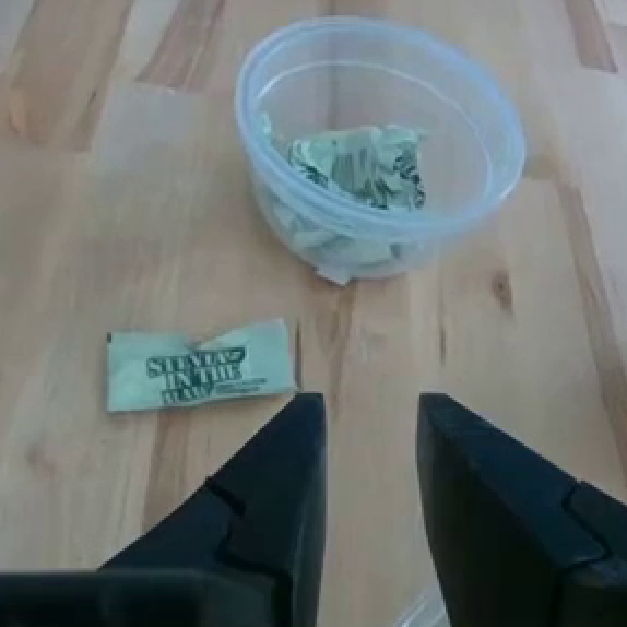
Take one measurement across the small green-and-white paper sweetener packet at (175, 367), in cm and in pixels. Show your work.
Physical size ≈ 6.1 cm
Edges: (107, 373), (292, 358)
Apparent size = √((292 - 107)² + (373 - 358)²) = 186 px
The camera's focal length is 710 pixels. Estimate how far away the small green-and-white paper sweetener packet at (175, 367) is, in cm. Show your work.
Depth = focal length · physical size / apparent size = 710 · 6.1 / 186 = 23.3 cm
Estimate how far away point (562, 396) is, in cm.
26.6
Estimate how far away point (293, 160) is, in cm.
27.0
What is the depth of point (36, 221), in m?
0.260
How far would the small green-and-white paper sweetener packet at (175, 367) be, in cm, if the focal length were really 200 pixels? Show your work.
Depth = focal length · physical size / apparent size = 200 · 6.1 / 186 = 6.6 cm
